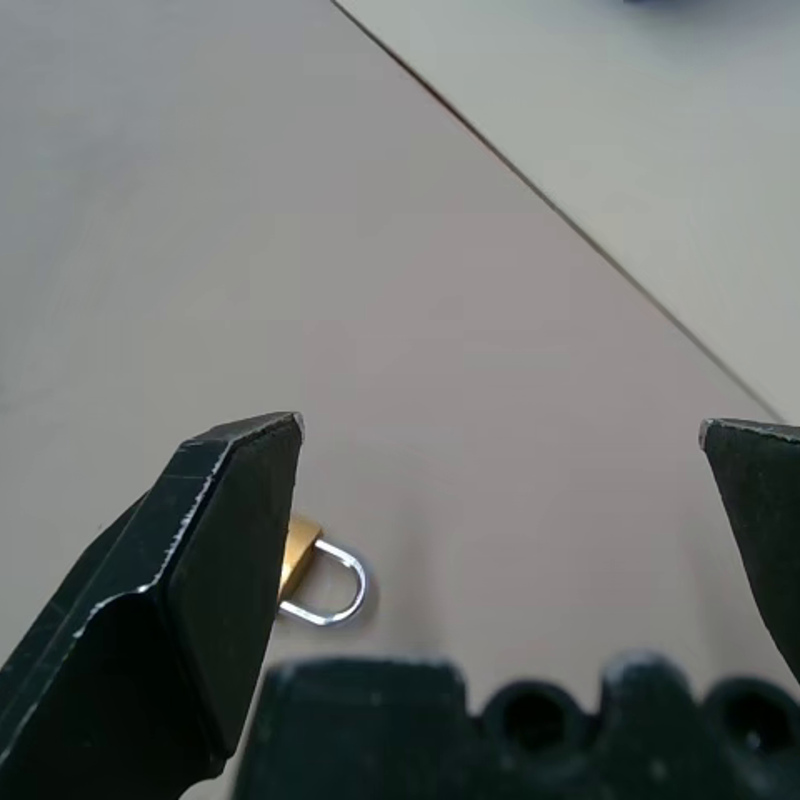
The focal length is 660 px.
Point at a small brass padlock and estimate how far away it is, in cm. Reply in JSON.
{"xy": [305, 540], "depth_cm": 15.0}
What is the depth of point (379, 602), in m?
0.150
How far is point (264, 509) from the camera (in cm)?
8.3
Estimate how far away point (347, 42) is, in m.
0.264
